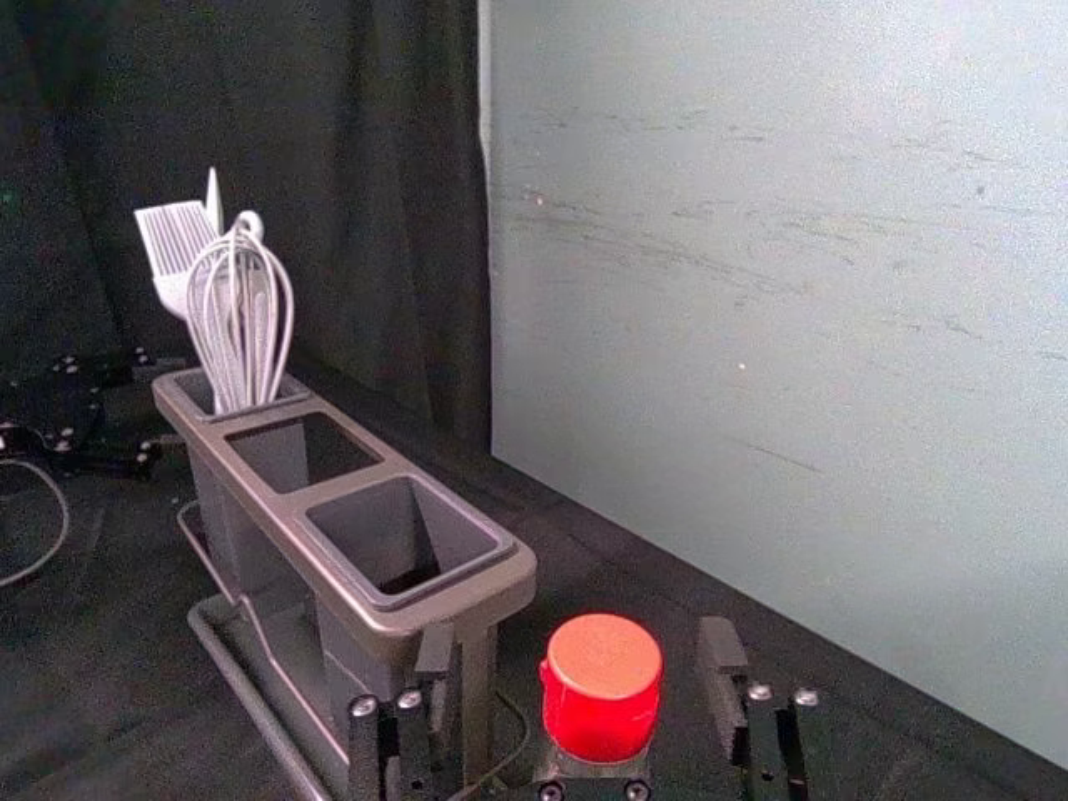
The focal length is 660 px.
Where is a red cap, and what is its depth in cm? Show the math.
Pixel: (603, 666)
Opposite edges: (544, 688), (658, 688)
Span in pixels = 658 − 544 = 114 px
True span ≈ 2.8 cm
Depth = focal length × true span ÷ span in pixels = 660 × 2.8 ÷ 114 = 16.2 cm
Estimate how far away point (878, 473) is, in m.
0.663
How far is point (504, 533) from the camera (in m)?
0.223
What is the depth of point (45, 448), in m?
0.379
